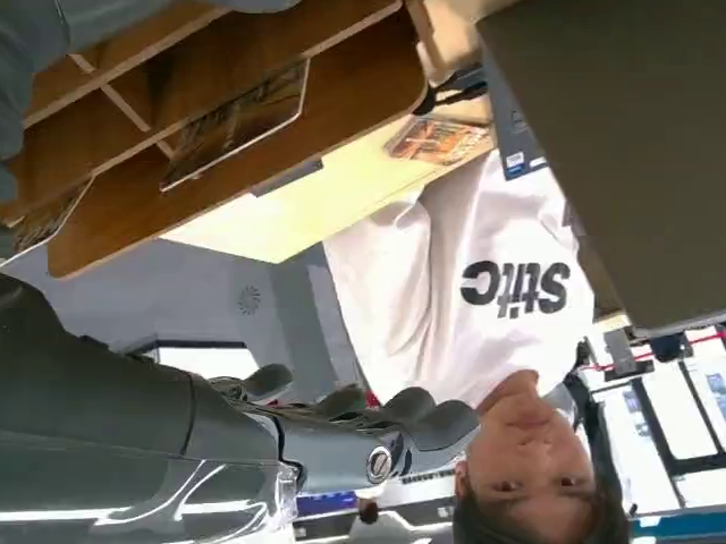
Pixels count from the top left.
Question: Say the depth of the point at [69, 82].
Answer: Around 16.2 cm

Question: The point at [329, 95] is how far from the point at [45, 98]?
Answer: Around 9.9 cm

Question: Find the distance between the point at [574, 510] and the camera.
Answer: Around 49.6 cm

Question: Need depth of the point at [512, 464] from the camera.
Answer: Around 53.4 cm

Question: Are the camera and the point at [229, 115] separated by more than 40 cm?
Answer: Nope

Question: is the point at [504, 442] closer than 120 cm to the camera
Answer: Yep

